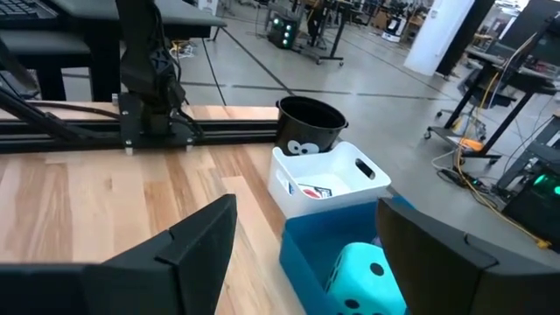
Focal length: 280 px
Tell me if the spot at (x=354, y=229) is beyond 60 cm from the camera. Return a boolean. false
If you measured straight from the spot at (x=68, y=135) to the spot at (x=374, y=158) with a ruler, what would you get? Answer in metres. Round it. Taking depth into account, the spot at (x=68, y=135) and the spot at (x=374, y=158) are 2.50 m apart.
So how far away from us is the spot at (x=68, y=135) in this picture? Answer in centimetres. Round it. The distance from the camera to the spot at (x=68, y=135) is 47 cm.
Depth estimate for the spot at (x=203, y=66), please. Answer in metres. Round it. Seen from the camera, the spot at (x=203, y=66) lies at a depth of 3.59 m.
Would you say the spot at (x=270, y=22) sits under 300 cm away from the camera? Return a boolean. false
